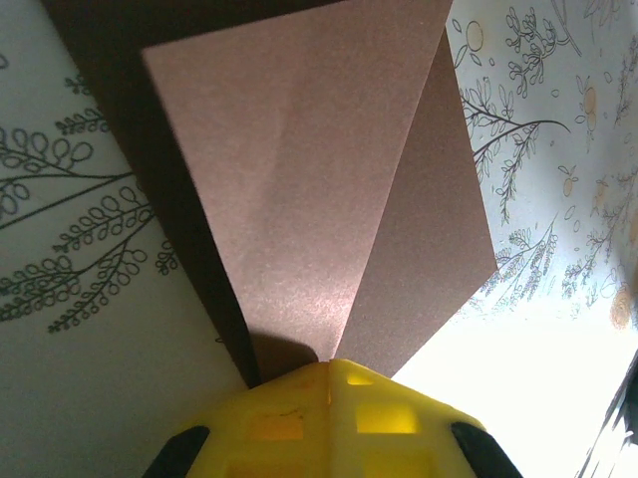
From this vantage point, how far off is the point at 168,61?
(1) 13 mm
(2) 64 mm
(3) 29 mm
(2)
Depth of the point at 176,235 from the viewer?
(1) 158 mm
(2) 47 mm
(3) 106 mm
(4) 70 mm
(4)
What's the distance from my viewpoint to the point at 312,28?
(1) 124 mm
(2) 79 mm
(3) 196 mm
(2)
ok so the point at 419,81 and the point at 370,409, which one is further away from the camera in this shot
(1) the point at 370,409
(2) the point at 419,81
(2)
